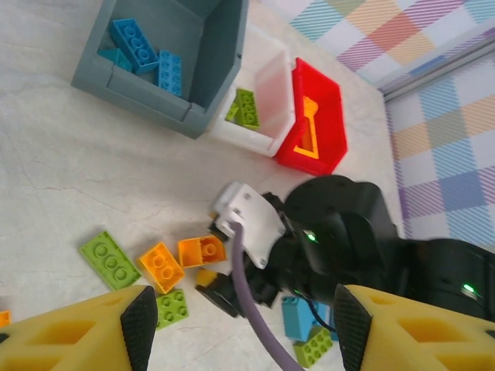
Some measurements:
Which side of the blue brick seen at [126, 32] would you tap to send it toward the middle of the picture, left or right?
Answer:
Left
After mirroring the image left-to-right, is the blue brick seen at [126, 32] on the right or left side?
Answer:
Right
